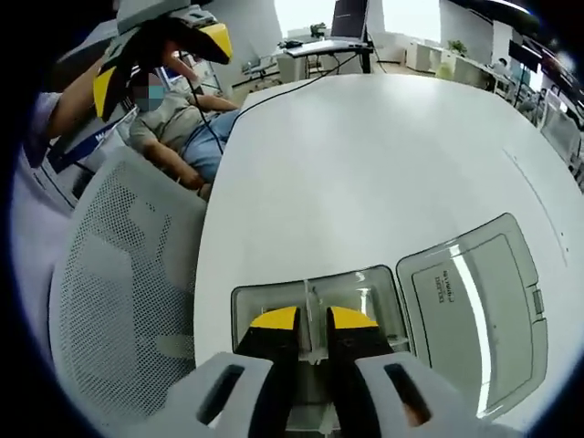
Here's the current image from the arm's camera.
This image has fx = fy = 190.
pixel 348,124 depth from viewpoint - 0.302 m
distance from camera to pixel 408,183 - 0.212 m
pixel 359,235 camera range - 0.187 m
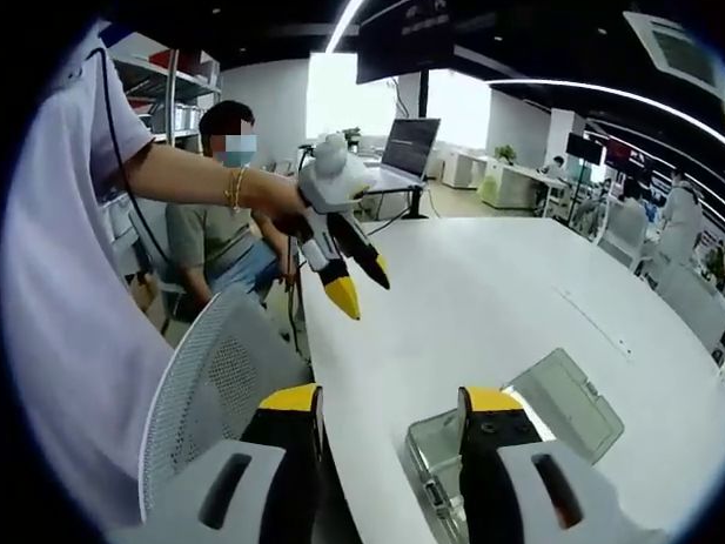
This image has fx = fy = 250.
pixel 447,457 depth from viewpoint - 0.178 m
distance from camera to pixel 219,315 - 0.211 m
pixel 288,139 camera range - 3.674 m
